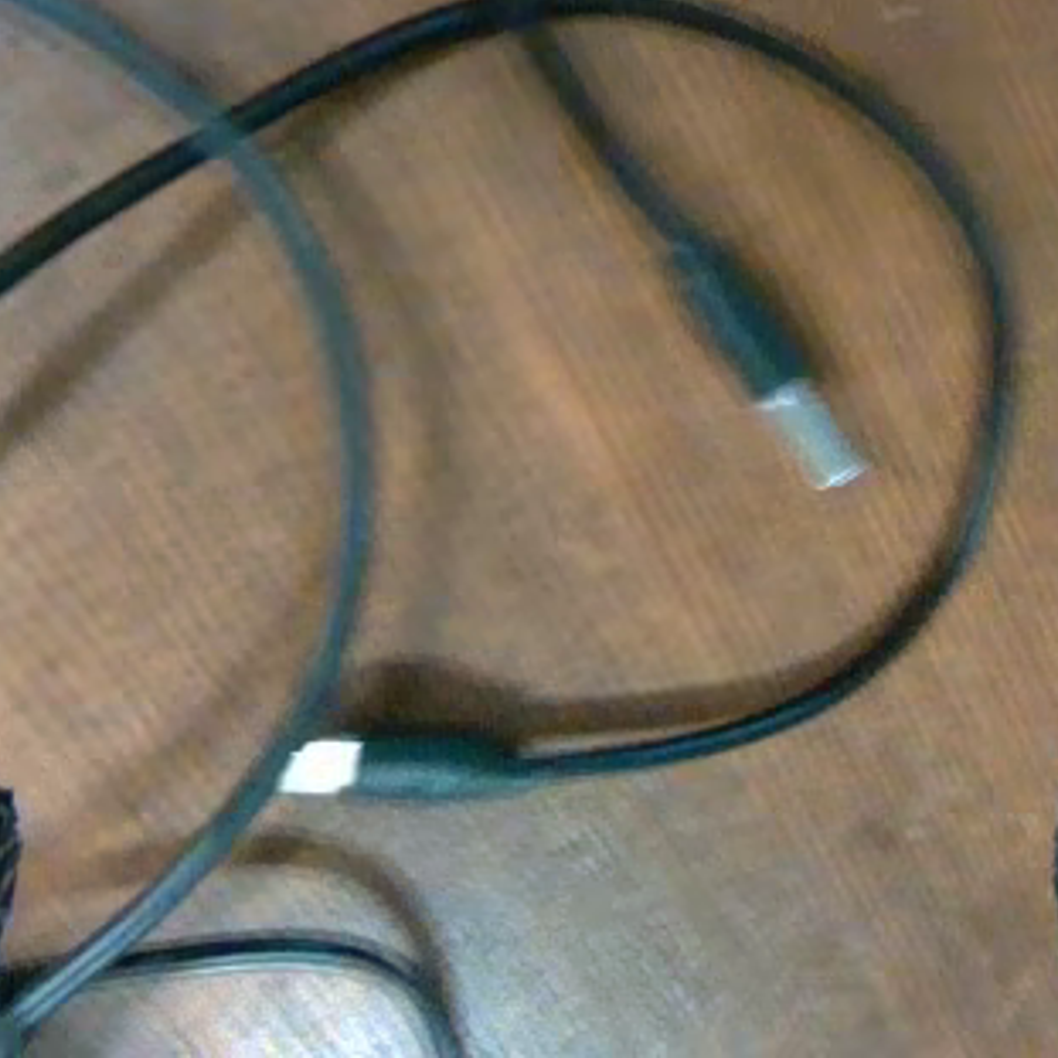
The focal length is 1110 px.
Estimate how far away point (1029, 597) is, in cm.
14.9
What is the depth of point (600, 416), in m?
0.135
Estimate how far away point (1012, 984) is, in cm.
15.6
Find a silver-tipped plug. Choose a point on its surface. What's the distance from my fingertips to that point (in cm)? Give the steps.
Where the fingertips would meet: pixel (549, 838), depth ≈ 9.5 cm
Silver-tipped plug: pixel (797, 409), depth ≈ 13.9 cm
Ahead = object depth − fingertip depth = 13.9 − 9.5 = 4.4 cm
Right of the fingertips ≈ 3.1 cm
Down from the fingertips ≈ -3.8 cm
Total distance = √(ahead² + right² + down²) = √(4.4² + 3.1² + (-3.8)²) = 6.6 cm
